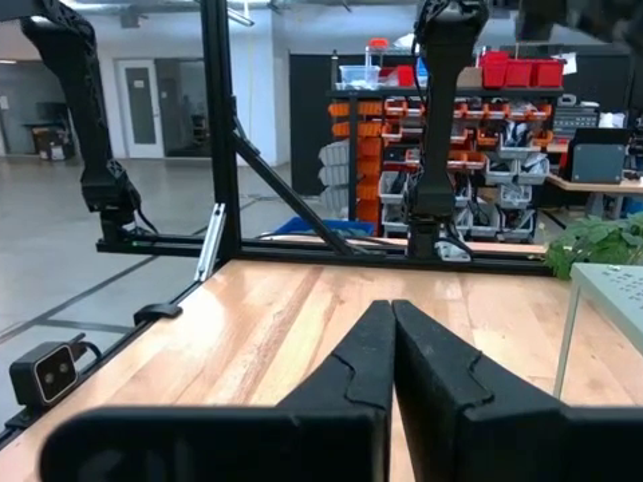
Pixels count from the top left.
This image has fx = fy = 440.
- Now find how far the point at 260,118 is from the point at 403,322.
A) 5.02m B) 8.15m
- A
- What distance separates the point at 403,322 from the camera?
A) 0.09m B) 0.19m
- A
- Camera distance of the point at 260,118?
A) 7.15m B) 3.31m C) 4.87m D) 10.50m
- C
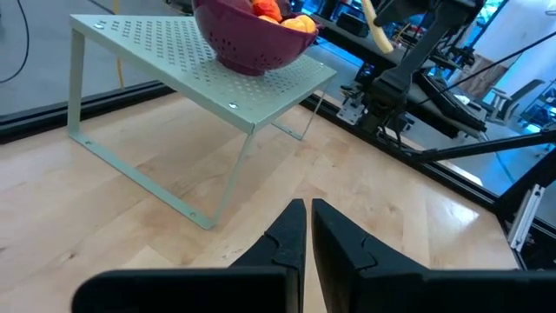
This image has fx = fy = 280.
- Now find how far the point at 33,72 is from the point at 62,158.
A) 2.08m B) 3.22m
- A
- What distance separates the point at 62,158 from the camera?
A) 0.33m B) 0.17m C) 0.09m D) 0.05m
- A
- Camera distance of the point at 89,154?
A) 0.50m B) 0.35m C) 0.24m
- B
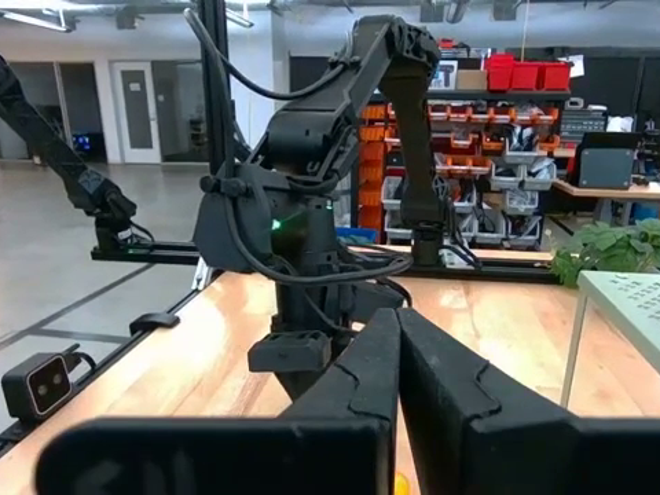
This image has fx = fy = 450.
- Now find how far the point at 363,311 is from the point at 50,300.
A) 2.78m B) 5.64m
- A
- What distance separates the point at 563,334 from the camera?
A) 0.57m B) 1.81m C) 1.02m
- A
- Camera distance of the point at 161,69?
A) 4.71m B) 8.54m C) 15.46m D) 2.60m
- A
